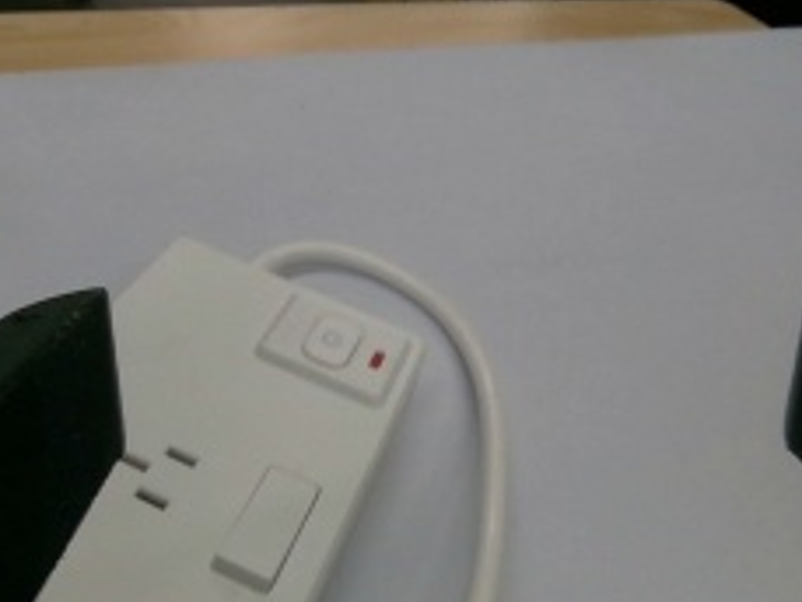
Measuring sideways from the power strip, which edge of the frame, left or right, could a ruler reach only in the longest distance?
Right.
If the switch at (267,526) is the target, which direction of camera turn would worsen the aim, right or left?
Right.
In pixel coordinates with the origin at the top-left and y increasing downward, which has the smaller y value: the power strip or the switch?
The power strip.
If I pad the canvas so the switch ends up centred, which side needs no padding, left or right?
Right.
